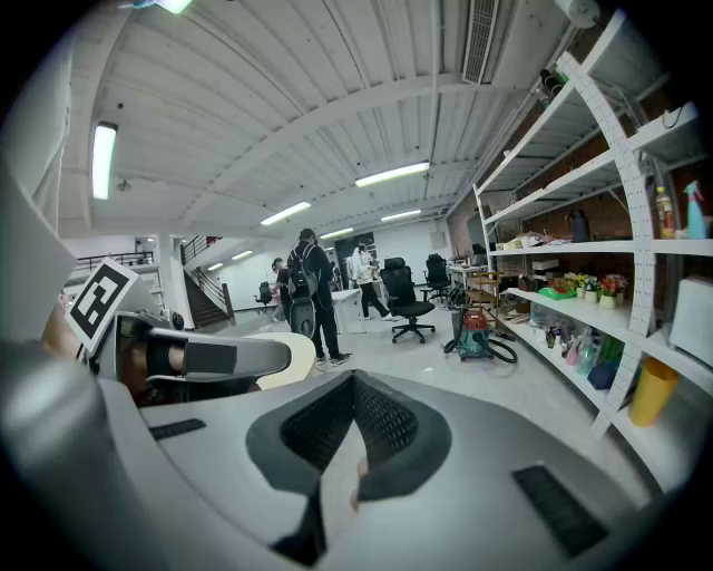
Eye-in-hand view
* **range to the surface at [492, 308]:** 200 centimetres.
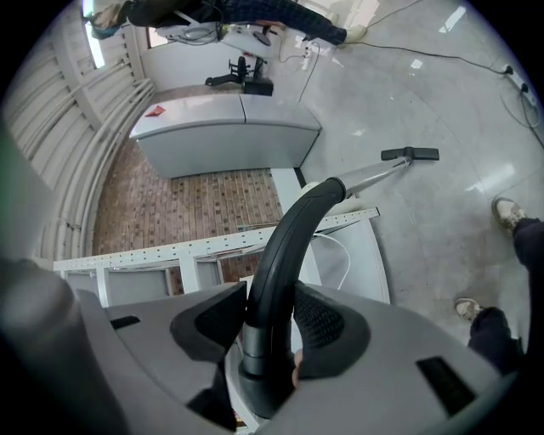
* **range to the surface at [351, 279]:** 72 centimetres.
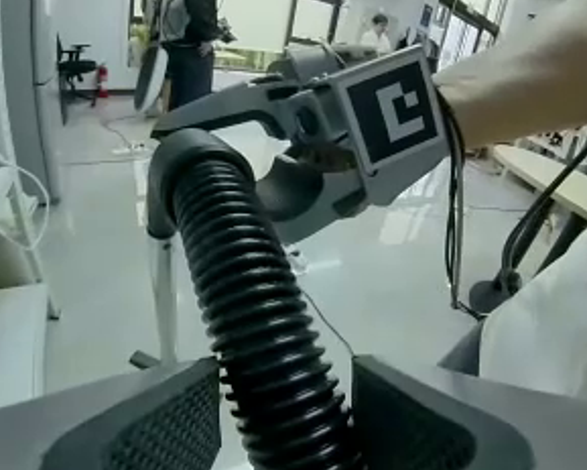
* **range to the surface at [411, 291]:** 148 centimetres.
